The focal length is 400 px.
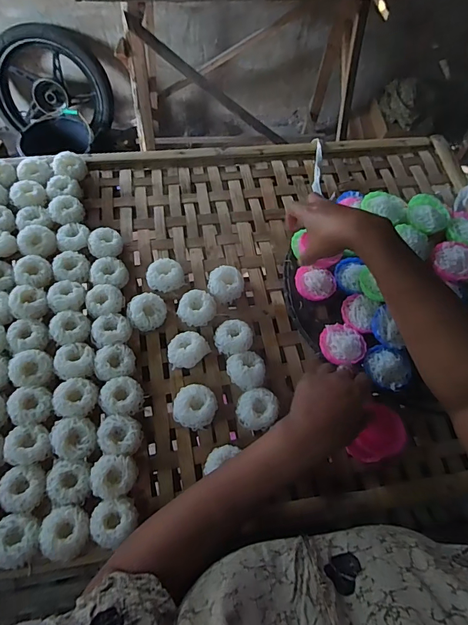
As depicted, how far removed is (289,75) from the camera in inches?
82.54

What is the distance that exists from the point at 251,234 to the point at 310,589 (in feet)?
1.615

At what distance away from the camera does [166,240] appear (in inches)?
25.11

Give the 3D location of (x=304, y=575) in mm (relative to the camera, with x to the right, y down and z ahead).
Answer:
(55, 204, 309)

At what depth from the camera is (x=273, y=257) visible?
0.636 metres

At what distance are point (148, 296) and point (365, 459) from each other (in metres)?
0.349

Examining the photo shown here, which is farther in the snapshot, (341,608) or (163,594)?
(163,594)

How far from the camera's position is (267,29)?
1.653m

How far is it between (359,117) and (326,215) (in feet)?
6.931

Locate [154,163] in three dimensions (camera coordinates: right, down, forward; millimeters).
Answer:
(-141, -266, 709)

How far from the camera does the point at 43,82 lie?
1883mm

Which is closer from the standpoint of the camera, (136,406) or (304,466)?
(304,466)

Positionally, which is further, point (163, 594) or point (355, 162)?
point (355, 162)

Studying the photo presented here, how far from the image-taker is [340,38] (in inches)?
66.87

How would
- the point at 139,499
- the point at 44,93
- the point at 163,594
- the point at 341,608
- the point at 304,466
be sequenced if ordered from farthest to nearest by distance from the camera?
the point at 44,93 → the point at 139,499 → the point at 304,466 → the point at 163,594 → the point at 341,608

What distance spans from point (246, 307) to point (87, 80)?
73.32 inches

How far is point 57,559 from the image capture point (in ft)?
1.355

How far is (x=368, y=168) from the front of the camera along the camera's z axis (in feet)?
2.446

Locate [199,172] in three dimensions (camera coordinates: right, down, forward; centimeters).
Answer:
(-6.2, -24.9, 70.7)

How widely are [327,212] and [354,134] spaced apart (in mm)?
2099

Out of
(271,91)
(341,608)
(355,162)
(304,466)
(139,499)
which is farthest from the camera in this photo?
(271,91)

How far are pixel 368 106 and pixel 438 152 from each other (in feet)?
5.496

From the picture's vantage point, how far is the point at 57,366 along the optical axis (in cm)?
50.4
